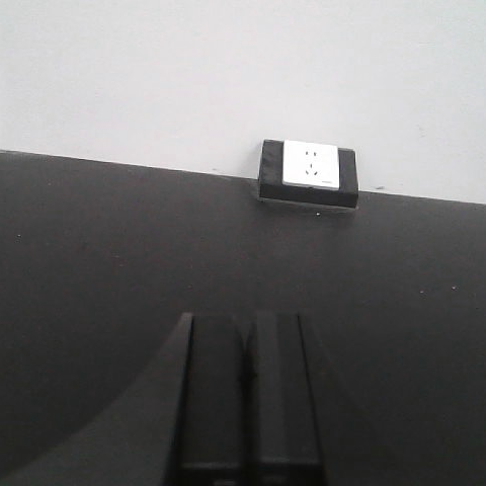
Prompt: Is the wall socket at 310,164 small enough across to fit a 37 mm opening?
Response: Nope.

